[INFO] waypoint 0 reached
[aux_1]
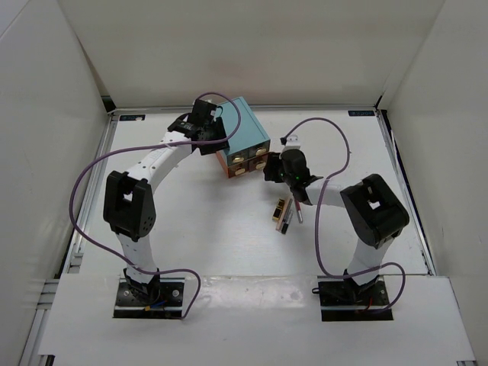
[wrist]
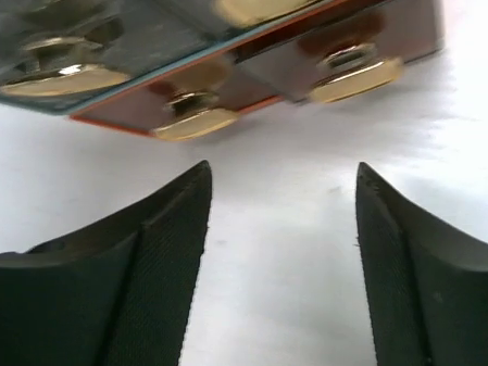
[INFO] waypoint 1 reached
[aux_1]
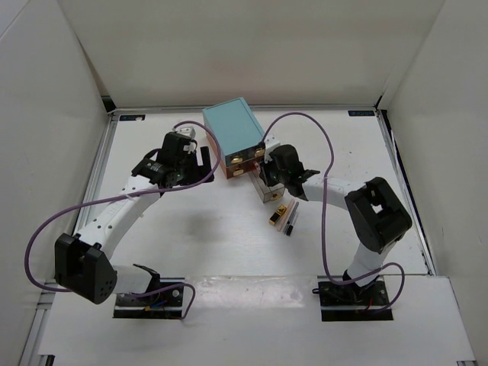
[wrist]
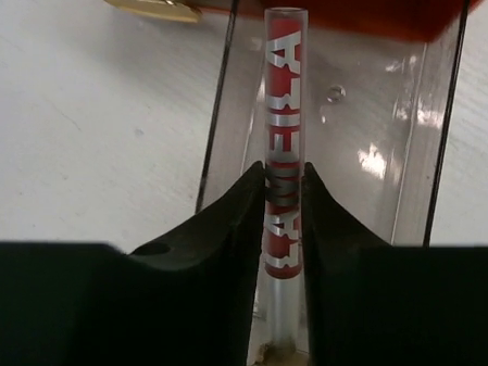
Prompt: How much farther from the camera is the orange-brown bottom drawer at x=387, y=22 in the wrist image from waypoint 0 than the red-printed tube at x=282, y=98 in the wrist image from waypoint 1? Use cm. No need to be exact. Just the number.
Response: 3

